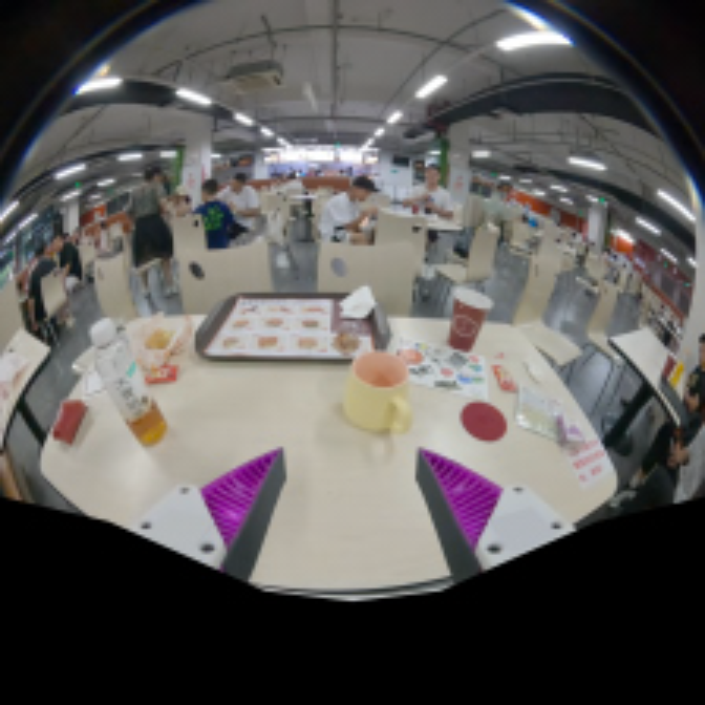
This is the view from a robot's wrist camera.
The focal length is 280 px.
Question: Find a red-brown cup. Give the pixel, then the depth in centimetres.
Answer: <467, 316>, 54.5 centimeters

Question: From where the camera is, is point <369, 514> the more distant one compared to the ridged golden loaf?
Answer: Not in the image.

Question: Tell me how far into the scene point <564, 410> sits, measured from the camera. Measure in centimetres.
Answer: 44.2 centimeters.

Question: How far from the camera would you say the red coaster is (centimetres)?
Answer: 42.5 centimeters.

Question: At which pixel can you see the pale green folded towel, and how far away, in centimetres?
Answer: No pale green folded towel visible.

